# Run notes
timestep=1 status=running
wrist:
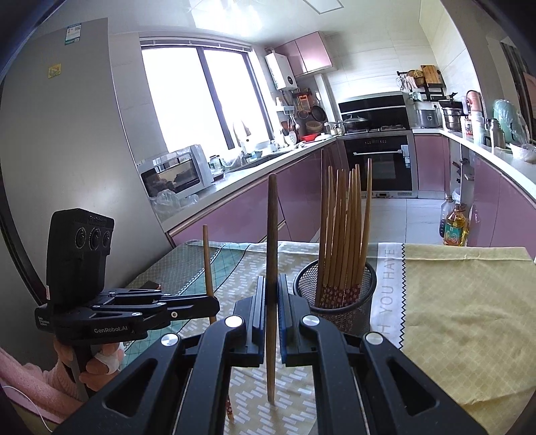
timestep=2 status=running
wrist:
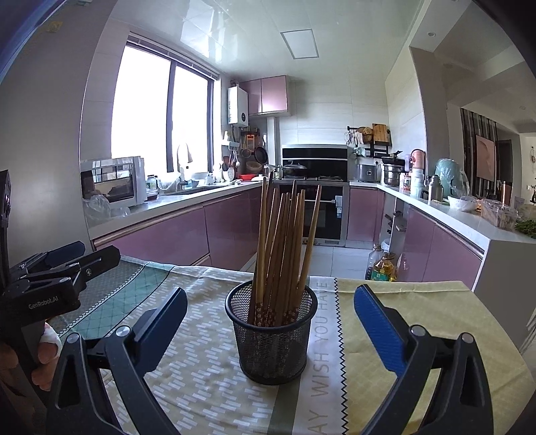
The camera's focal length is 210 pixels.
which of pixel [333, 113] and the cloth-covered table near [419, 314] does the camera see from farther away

pixel [333, 113]

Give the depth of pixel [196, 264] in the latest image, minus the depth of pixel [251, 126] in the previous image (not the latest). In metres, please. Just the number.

-0.93

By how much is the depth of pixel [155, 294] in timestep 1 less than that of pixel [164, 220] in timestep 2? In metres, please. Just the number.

0.72

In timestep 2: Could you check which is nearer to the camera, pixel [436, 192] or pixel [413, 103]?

pixel [436, 192]

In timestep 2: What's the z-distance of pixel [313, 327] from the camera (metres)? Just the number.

0.27

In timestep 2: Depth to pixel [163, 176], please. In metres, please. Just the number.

1.47

